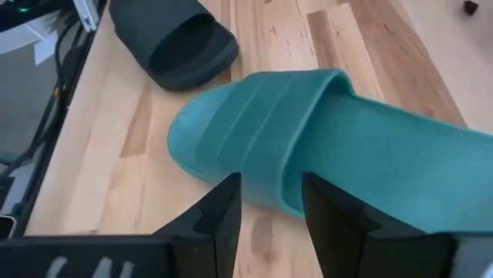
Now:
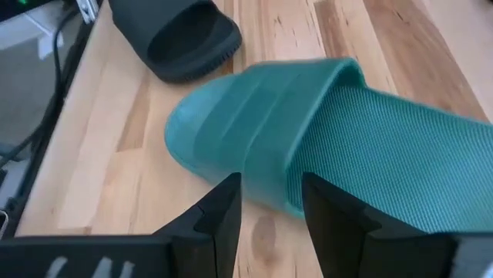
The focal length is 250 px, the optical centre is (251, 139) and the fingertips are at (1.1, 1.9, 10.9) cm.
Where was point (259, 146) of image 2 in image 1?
[258, 149]
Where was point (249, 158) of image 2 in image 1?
[248, 160]
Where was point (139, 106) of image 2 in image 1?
[141, 113]
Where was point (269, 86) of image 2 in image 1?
[266, 95]
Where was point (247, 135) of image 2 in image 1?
[246, 140]
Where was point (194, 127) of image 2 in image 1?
[196, 133]
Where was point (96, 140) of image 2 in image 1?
[100, 146]
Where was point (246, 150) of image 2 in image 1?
[245, 153]
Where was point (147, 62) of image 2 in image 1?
[149, 71]
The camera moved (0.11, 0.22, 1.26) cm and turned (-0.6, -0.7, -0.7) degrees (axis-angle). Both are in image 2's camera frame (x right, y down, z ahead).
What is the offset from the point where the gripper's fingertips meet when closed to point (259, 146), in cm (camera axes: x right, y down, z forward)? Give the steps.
In image 1: (258, 149)
Lens distortion: small
Corrected for the turn = (258, 149) rotated by (0.6, 0.7, 0.7) degrees = (261, 146)
Disparity in x = 261 - 259 = 2 px, too small to triangulate
Depth by eye ~ 13.4 cm
Right of the camera = (x - centre x) * depth / focal length = (259 - 251) * 13.4 / 250 = 0.4 cm
Down from the camera = (y - centre y) * depth / focal length = (146 - 139) * 13.4 / 250 = 0.4 cm
Offset = (right, down, depth) - fingertips = (0.4, 0.4, 13.4) - (1.1, 1.9, 10.9) = (-0.7, -1.5, 2.5) cm
Between the fingers? no
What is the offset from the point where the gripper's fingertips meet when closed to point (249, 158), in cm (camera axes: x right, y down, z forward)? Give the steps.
In image 1: (248, 160)
Lens distortion: small
Corrected for the turn = (248, 160) rotated by (0.6, 0.7, 0.7) degrees = (251, 157)
Disparity in x = 251 - 249 = 2 px, too small to triangulate
Depth by eye ~ 13.6 cm
Right of the camera = (x - centre x) * depth / focal length = (249 - 251) * 13.6 / 250 = -0.1 cm
Down from the camera = (y - centre y) * depth / focal length = (158 - 139) * 13.6 / 250 = 1.0 cm
Offset = (right, down, depth) - fingertips = (-0.1, 1.0, 13.6) - (1.1, 1.9, 10.9) = (-1.2, -0.9, 2.7) cm
Between the fingers? no
